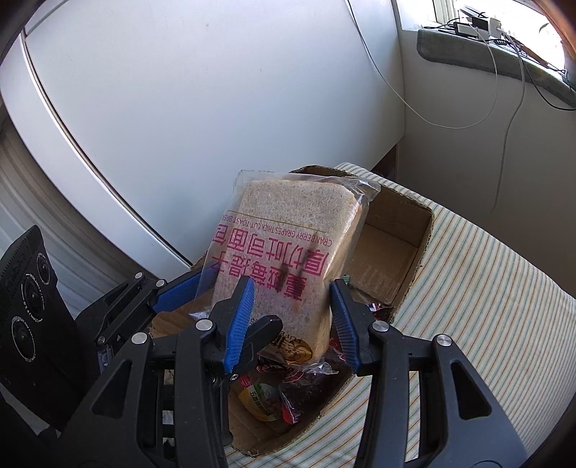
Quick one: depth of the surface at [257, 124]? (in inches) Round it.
10 inches

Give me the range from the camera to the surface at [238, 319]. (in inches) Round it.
3 inches

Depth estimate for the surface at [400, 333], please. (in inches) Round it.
3 inches

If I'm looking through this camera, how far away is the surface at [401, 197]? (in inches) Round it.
7 inches

